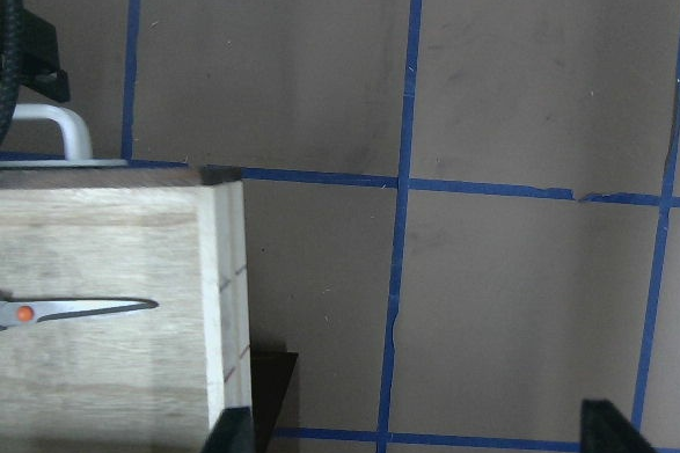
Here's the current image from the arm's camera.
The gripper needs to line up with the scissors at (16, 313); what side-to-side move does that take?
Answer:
23.5 cm to the left.
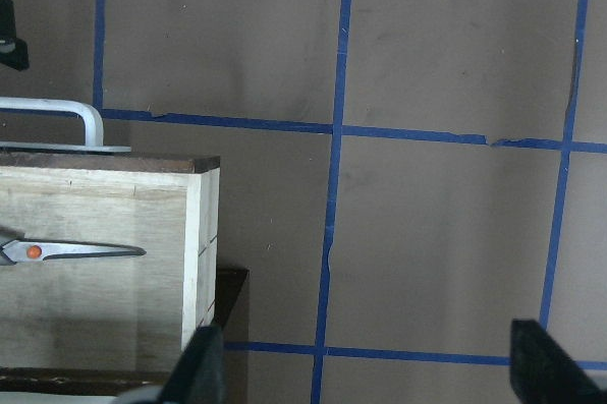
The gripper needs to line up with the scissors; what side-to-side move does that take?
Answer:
25.2 cm to the left.
